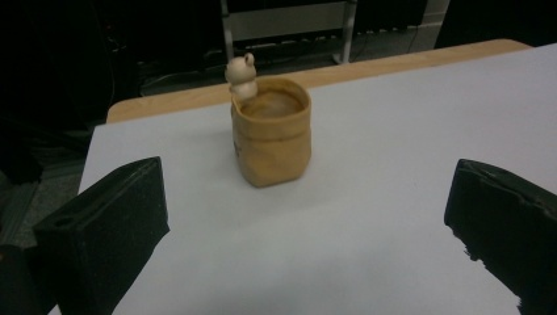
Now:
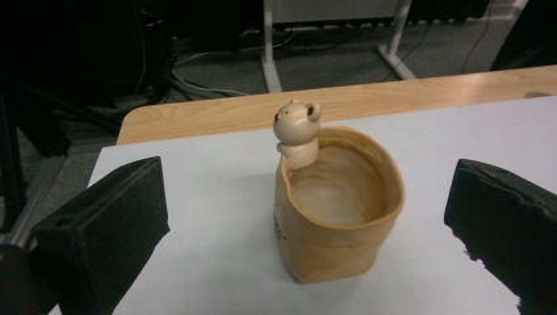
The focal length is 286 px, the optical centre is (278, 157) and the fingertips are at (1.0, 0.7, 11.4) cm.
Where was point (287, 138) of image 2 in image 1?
[233, 79]
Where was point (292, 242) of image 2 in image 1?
[245, 148]
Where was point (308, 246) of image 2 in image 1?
[254, 145]
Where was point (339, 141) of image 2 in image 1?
[273, 86]
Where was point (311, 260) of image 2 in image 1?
[260, 159]
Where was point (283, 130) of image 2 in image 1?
[230, 74]
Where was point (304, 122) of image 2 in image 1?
[243, 67]
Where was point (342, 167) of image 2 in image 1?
[278, 109]
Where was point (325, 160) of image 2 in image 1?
[266, 104]
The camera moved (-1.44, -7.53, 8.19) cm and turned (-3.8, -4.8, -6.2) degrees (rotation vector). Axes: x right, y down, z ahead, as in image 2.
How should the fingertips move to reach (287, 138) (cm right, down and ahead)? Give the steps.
Same point in image 1: (233, 79)
Lens distortion: small
Without the rotation = (233, 79) rotated by (3.8, 4.8, 6.2) degrees = (266, 56)
Shift in y = 56 − 138 = -82 px
Pixels from centre = 56 − 157 = -101 px
Depth = (focal length × move down − pixels from centre × move ahead) ÷ shift = (286 × (-7.53) − (-101) × 8.19) ÷ (-82) = (-2153.58 − (-827.19)) ÷ (-82) = -1326.39 ÷ (-82) = 16.2 cm
Right of the camera = (x − centre x) × depth ÷ focal length = (287 − 278) × 16.2 ÷ 286 = 0.5 cm
Down from the camera = (y − centre y) × depth ÷ focal length = (138 − 157) × 16.2 ÷ 286 = -1.1 cm
Offset = (right, down, depth) − fingertips = (0.5, -1.1, 16.2) − (1.0, 0.7, 11.4) = (-0.5, -1.8, 4.8) cm
Would the fingertips close on that exact spot? no
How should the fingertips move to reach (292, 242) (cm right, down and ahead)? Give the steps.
Same point in image 1: (245, 148)
Lens distortion: small
Without the rotation = (245, 148) rotated by (3.8, 4.8, 6.2) degrees = (271, 127)
Shift in y = 127 − 242 = -115 px
Pixels from centre = 127 − 157 = -30 px
Depth = (focal length × move down − pixels from centre × move ahead) ÷ shift = (286 × (-7.53) − (-30) × 8.19) ÷ (-115) = (-2153.58 − (-245.7)) ÷ (-115) = -1907.88 ÷ (-115) = 16.6 cm
Right of the camera = (x − centre x) × depth ÷ focal length = (292 − 278) × 16.6 ÷ 286 = 0.8 cm
Down from the camera = (y − centre y) × depth ÷ focal length = (242 − 157) × 16.6 ÷ 286 = 4.9 cm
Offset = (right, down, depth) − fingertips = (0.8, 4.9, 16.6) − (1.0, 0.7, 11.4) = (-0.2, 4.2, 5.2) cm
Would the fingertips close on that exact spot? no
